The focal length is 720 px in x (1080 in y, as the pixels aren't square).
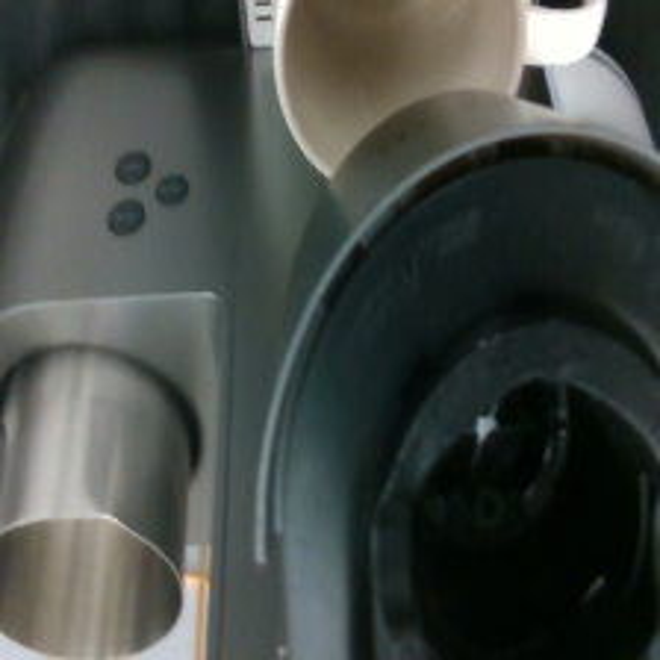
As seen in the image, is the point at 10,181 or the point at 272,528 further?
the point at 10,181

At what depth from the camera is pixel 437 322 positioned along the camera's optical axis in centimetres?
13.2

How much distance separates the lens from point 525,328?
124mm

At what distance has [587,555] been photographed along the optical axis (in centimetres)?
15.6

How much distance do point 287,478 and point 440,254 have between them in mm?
40

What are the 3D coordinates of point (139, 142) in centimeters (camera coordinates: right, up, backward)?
(-9.5, 6.0, -34.5)

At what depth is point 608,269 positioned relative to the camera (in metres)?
0.13

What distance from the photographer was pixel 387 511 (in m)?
0.13

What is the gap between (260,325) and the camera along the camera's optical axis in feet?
0.96

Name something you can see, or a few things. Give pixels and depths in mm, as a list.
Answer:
- mug [399, 75]: 337 mm

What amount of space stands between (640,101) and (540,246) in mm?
333

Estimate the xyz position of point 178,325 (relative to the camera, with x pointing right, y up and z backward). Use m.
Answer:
(-0.069, 0.002, -0.310)

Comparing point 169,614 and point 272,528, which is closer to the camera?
point 272,528

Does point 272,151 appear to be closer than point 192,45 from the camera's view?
Yes

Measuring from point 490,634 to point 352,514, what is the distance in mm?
43

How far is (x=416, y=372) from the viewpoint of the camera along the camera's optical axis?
13.4 centimetres

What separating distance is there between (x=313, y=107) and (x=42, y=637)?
0.20m

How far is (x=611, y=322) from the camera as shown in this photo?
0.13 m
